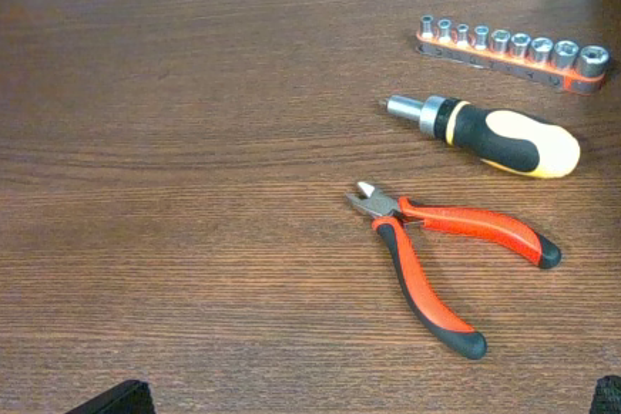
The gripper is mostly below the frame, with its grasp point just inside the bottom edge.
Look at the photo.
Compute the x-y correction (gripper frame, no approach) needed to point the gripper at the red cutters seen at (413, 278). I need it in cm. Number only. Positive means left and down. [-1.8, 3.6]
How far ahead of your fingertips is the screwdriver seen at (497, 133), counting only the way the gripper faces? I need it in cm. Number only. 16.2
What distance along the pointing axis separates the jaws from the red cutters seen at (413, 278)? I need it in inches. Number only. 4.4
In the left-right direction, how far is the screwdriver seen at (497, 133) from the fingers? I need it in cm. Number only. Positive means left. -6.2
